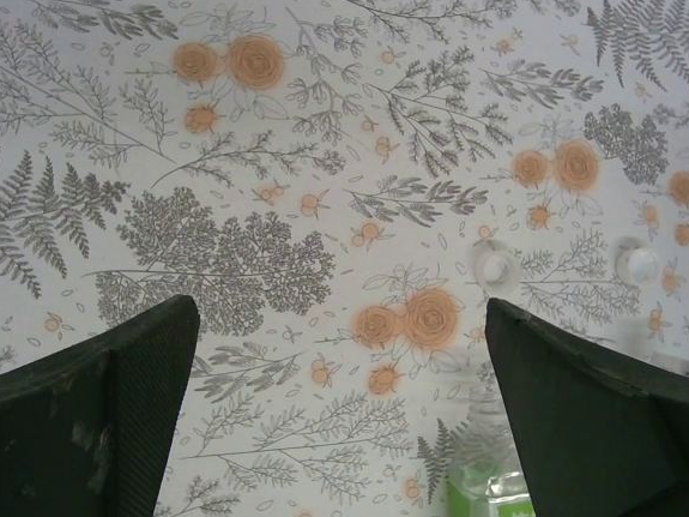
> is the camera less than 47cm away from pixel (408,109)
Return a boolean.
True
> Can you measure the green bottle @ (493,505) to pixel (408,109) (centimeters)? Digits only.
27.4
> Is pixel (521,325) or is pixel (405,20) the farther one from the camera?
pixel (405,20)
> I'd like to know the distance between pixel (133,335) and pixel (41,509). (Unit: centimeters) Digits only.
4.0
